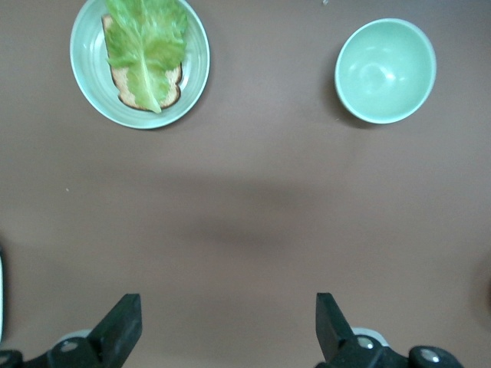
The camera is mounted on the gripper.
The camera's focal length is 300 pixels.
<question>does the gripper need to shift right to line up with the green bowl near column 386, row 65
Reply YES or NO.</question>
<answer>YES</answer>
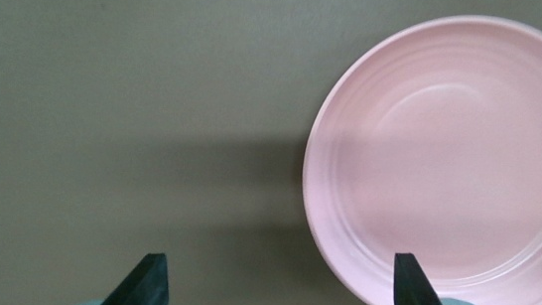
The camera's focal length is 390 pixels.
<question>does the gripper need to shift right to line up with the pink plate near column 463, row 146
Reply YES or NO.</question>
<answer>YES</answer>
